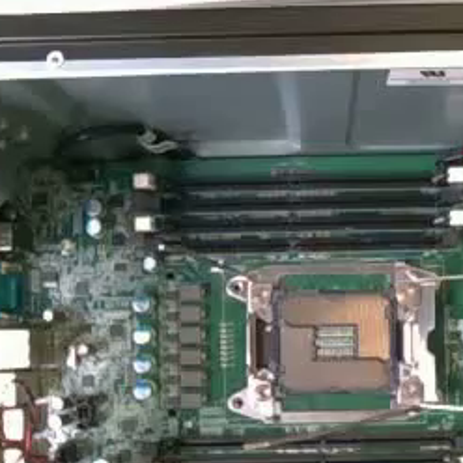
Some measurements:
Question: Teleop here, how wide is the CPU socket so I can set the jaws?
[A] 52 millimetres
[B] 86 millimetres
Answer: [B]

